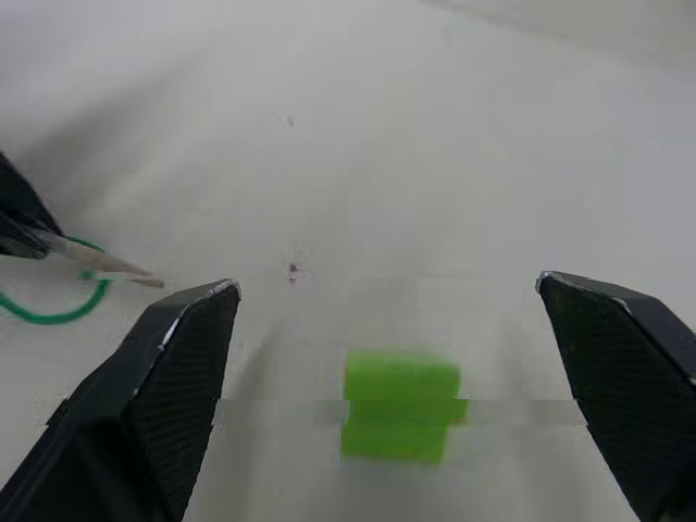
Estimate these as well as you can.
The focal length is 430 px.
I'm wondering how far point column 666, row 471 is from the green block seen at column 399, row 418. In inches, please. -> Straight line: 2.1 inches.
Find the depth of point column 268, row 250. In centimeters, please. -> The depth is 14.9 centimeters.
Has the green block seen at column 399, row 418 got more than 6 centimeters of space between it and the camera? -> yep
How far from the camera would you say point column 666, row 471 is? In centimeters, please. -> I'd estimate 6.2 centimeters.
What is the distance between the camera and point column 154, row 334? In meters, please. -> Approximately 0.067 meters.
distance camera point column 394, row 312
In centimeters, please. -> Maybe 12.9 centimeters.
